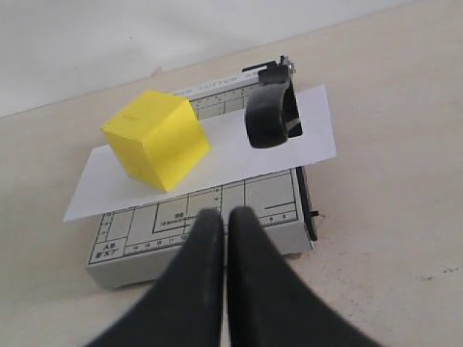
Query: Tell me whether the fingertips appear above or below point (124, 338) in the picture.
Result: above
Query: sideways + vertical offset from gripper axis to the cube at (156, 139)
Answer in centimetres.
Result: left: 5.5 centimetres, down: 8.5 centimetres
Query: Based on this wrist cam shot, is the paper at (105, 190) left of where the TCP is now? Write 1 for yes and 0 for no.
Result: 1
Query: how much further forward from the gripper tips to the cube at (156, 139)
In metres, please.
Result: approximately 0.262 metres
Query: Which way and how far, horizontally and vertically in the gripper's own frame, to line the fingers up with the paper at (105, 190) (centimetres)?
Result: left: 11.0 centimetres, down: 15.0 centimetres
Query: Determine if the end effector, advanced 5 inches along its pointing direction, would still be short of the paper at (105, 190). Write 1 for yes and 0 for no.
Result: 1
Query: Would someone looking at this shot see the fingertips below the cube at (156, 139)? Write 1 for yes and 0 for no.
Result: 1
